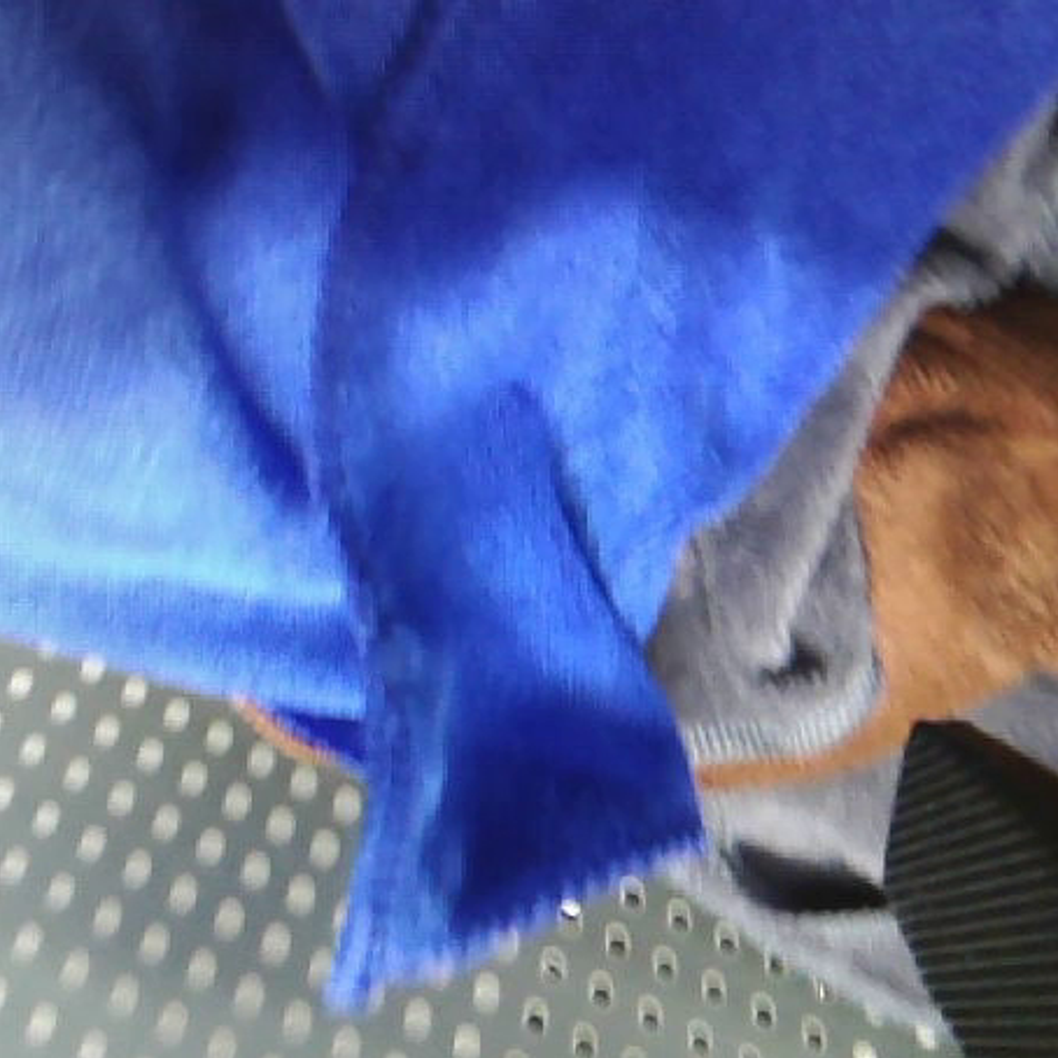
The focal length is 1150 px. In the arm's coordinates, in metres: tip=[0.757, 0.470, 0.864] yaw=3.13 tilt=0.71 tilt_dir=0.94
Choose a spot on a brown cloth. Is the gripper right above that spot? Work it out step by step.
Brown cloth: pixel (1049, 537)
Where the gripper would land: (651, 406)
Gap right in the image ≈ 0.052 m
Gap up in the image ≈ -0.005 m
Image right, in the arm's axes = (cos(yaw), sin(yaw)) = (cos(3.13), sin(3.13)) = (-1.000, 0.012)
Image up, in the arm's axes = (-sin(yaw), cos(yaw)) = (-0.012, -1.000)
Move = gap right × image right + gap up × image up = 0.052 × (-1.000, 0.012) + (-0.005) × (-0.012, -1.000) = (-0.052, 0.006) m
Target = tip + move = (0.757, 0.470) + (-0.052, 0.006) = (0.705, 0.476) m
Length of the move = √((-0.052)² + 0.006²) = 0.052 m
Lined up (within 0.02 m)? 0.052 ≥ 0.02, so no
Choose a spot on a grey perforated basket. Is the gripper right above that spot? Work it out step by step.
Grey perforated basket: pixel (166, 933)
Where the gripper would land: (651, 406)
Gap right in the image ≈ -0.054 m
Gap up in the image ≈ -0.110 m
Image right, in the arm's axes = (cos(yaw), sin(yaw)) = (cos(3.13), sin(3.13)) = (-1.000, 0.012)
Image up, in the arm's axes = (-sin(yaw), cos(yaw)) = (-0.012, -1.000)
Move = gap right × image right + gap up × image up = -0.054 × (-1.000, 0.012) + (-0.110) × (-0.012, -1.000) = (0.055, 0.109) m
Target = tip + move = (0.757, 0.470) + (0.055, 0.109) = (0.812, 0.579) m
Length of the move = √(0.055² + 0.109²) = 0.122 m
Lined up (within 0.02 m)? 0.122 ≥ 0.02, so no
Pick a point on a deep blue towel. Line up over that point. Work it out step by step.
Deep blue towel: pixel (283, 350)
Where the gripper would land: (651, 406)
Gap right in the image ≈ -0.043 m
Gap up in the image ≈ 0.013 m
Image right, in the arm's axes = (cos(yaw), sin(yaw)) = (cos(3.13), sin(3.13)) = (-1.000, 0.012)
Image up, in the arm's axes = (-sin(yaw), cos(yaw)) = (-0.012, -1.000)
Move = gap right × image right + gap up × image up = -0.043 × (-1.000, 0.012) + 0.013 × (-0.012, -1.000) = (0.043, -0.014) m
Target = tip + move = (0.757, 0.470) + (0.043, -0.014) = (0.800, 0.456) m
Length of the move = √(0.043² + (-0.014)²) = 0.045 m
Lined up before moving (within 0.02 m)? 0.045 ≥ 0.02, so no
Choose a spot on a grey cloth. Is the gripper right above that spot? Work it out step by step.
Grey cloth: pixel (793, 630)
Where the gripper would land: (651, 406)
Gap right in the image ≈ 0.028 m
Gap up in the image ≈ -0.032 m
Image right, in the arm's axes = (cos(yaw), sin(yaw)) = (cos(3.13), sin(3.13)) = (-1.000, 0.012)
Image up, in the arm's axes = (-sin(yaw), cos(yaw)) = (-0.012, -1.000)
Move = gap right × image right + gap up × image up = 0.028 × (-1.000, 0.012) + (-0.032) × (-0.012, -1.000) = (-0.028, 0.032) m
Target = tip + move = (0.757, 0.470) + (-0.028, 0.032) = (0.729, 0.502) m
Length of the move = √((-0.028)² + 0.032²) = 0.043 m
Lined up (within 0.02 m)? 0.043 ≥ 0.02, so no
